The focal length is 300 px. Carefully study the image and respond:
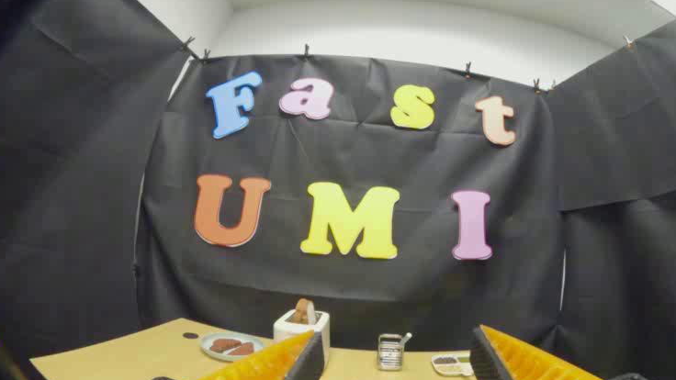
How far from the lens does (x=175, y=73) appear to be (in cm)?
139.5

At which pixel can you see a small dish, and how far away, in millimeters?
[452, 364], 613 millimeters

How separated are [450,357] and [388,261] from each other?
1.419ft

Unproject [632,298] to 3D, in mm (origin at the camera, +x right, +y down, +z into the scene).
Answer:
(902, 373, 533)

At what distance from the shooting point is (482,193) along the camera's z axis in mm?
1042

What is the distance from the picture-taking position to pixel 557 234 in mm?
947

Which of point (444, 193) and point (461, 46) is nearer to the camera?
point (444, 193)

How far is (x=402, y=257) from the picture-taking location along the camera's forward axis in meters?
0.995

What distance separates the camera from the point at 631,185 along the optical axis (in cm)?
64.7

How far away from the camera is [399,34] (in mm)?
1695

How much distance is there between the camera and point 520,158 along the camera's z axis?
1068 millimetres

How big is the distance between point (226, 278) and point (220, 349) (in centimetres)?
38.8

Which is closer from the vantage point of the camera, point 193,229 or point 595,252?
point 595,252

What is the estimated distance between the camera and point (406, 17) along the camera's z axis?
1785mm

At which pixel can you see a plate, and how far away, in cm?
(228, 346), 70.8 cm

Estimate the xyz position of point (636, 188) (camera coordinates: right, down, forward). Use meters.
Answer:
(0.962, -0.042, 0.626)

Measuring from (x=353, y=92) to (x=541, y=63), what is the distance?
4.321 ft

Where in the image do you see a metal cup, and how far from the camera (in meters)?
(390, 352), 0.663 meters

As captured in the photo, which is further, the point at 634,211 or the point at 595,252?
the point at 595,252

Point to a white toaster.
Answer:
(302, 323)

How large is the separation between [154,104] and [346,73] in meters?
0.988
